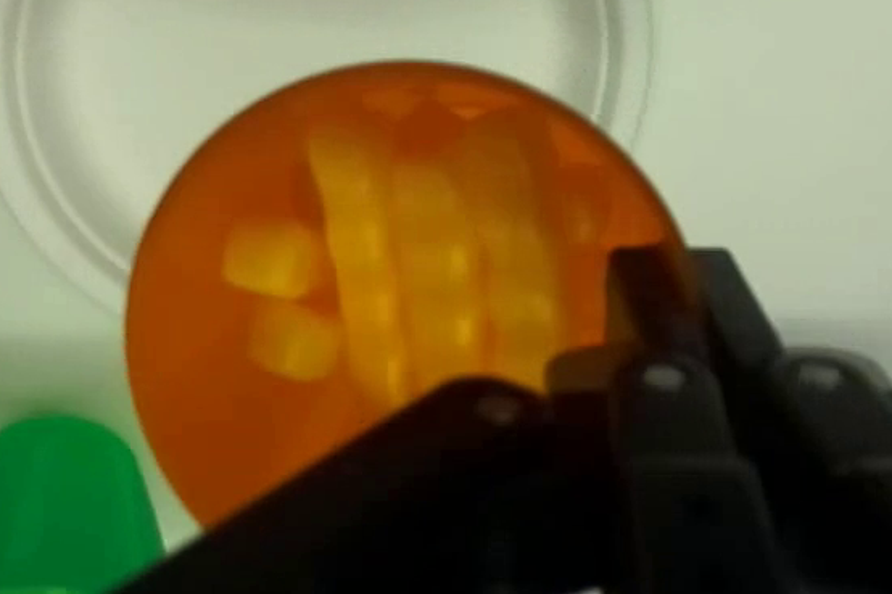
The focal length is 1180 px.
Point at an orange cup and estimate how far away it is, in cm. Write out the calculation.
Pixel: (393, 221)
Opposite edges: (127, 354), (623, 154)
Size in the image = √((623 − 127)² + (354 − 154)²) = 535 px
Physical size ≈ 8.0 cm
Distance = focal length × physical size / size in the image = 1180 × 8.0 / 535 = 17.6 cm
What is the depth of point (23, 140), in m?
0.31
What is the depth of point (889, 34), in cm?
34.8
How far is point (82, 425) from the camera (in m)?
0.36
